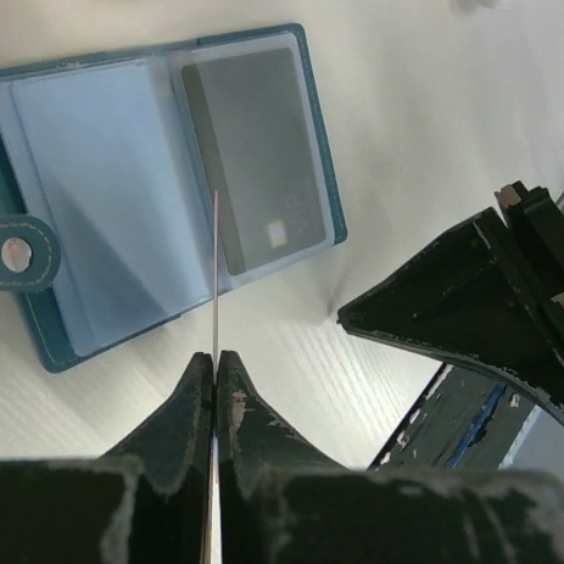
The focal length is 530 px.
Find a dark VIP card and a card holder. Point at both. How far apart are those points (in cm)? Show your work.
Dark VIP card: at (245, 91), depth ≈ 21.1 cm
Card holder: at (105, 139), depth ≈ 18.5 cm
Difference across the image ≈ 5.7 cm
Depth difference = 21.1 − 18.5 = 2.6 cm
Distance = √(difference across the image² + depth difference²) = √(5.7² + 2.6²) = 6.3 cm
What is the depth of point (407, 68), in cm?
28.6
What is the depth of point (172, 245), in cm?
20.9
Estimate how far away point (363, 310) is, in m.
0.255
